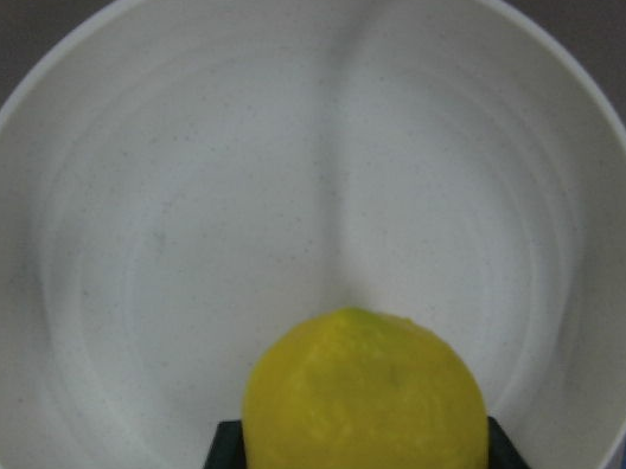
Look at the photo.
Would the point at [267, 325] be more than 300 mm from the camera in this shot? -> no
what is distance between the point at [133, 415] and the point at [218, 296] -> 49 mm
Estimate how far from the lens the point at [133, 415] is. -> 178 mm
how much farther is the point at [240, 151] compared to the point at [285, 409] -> 35 mm
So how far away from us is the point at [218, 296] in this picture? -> 172 mm
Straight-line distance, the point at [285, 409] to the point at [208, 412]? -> 63 mm
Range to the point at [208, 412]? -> 180 mm
